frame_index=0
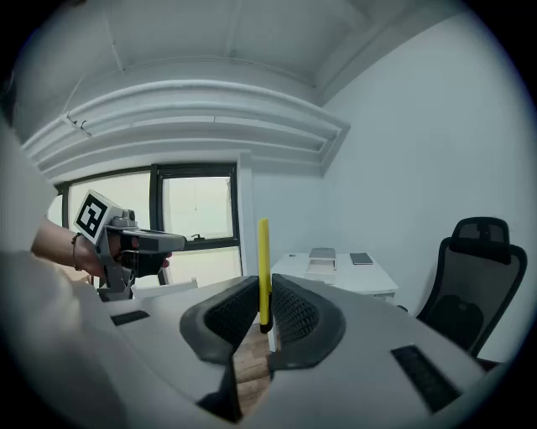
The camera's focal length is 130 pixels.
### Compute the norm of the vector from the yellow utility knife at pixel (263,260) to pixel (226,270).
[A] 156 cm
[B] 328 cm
[A] 156 cm

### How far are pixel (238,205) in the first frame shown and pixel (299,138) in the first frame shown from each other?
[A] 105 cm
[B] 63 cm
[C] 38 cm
[A] 105 cm

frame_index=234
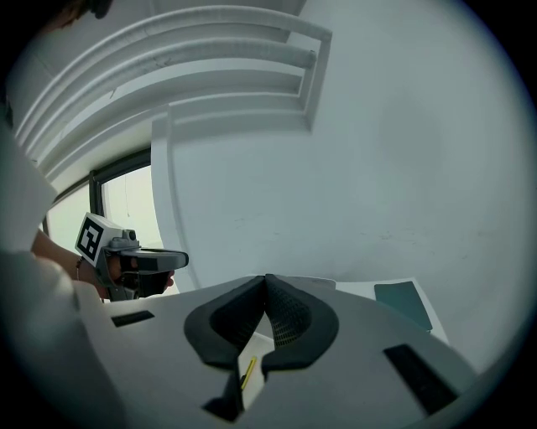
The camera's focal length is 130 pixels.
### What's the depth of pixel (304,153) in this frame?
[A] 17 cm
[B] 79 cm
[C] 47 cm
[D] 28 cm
[B] 79 cm

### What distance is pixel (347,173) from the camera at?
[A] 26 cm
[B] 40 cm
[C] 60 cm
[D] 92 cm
[C] 60 cm

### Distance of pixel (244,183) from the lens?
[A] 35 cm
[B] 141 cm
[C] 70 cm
[C] 70 cm

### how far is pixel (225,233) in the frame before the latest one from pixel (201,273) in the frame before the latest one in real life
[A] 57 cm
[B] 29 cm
[A] 57 cm

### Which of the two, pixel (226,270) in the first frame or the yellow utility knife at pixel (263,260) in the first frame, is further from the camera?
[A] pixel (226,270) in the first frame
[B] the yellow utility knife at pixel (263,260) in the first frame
[A] pixel (226,270) in the first frame

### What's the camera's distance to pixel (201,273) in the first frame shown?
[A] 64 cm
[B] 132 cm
[B] 132 cm

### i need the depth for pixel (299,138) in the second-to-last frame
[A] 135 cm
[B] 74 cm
[A] 135 cm

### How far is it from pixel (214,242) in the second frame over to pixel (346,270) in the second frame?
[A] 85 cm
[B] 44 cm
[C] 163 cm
[A] 85 cm

